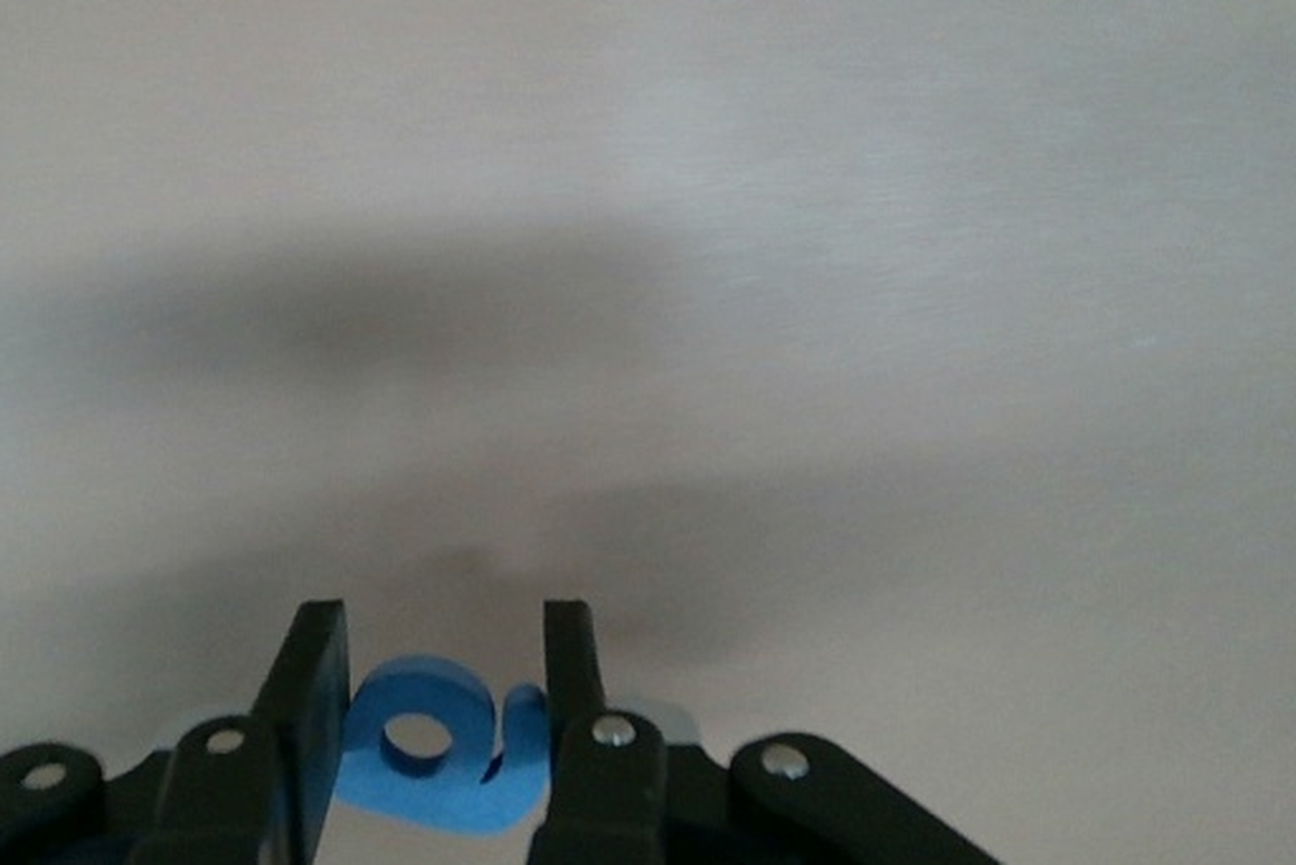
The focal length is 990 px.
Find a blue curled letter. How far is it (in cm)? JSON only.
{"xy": [470, 792], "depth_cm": 15.2}
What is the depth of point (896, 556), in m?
0.193
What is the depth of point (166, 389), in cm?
19.7
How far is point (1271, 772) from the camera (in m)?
0.191
